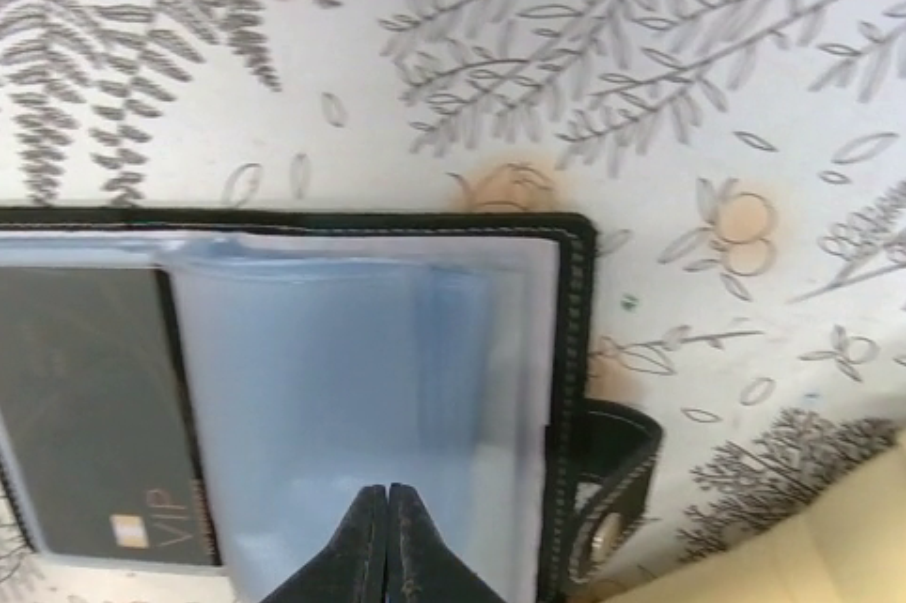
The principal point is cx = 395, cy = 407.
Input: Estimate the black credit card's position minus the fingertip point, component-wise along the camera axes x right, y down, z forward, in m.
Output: (-0.075, -0.034, 0.023)
